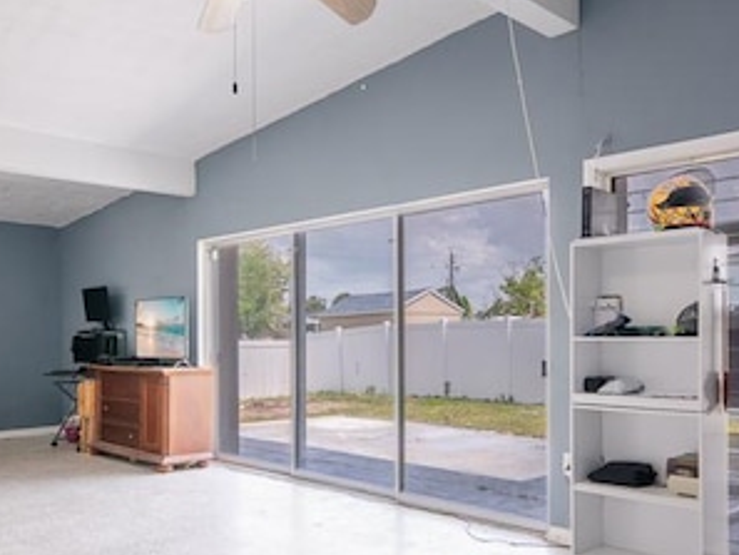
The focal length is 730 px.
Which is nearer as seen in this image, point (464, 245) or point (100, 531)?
point (100, 531)

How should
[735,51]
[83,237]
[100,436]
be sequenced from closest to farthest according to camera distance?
[735,51] → [100,436] → [83,237]

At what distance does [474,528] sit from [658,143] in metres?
2.33

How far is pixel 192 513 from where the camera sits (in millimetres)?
4590

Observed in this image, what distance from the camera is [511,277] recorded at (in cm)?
534

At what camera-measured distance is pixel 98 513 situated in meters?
4.59

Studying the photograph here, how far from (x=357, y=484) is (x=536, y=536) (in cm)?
159

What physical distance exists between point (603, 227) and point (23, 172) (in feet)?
14.3

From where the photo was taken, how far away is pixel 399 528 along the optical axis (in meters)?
4.23

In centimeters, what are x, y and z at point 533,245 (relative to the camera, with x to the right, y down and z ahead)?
(108, -20, 493)

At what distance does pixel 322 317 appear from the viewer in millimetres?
6025

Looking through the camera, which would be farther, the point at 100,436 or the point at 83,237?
the point at 83,237

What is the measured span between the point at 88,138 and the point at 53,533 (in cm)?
327

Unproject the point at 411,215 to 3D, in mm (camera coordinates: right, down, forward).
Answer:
(280, -410, 5070)

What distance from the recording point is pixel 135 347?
7420mm

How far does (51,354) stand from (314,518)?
534cm

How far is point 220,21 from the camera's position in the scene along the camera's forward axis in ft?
10.2

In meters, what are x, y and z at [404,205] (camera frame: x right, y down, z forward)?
(0.22, -0.47, 4.94)

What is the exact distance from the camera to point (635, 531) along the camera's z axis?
3.69 metres

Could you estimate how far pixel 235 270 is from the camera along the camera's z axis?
682 centimetres

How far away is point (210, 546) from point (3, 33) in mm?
3178

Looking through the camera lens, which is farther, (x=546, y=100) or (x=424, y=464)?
(x=424, y=464)

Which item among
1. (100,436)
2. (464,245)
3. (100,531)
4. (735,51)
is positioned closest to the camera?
(735,51)
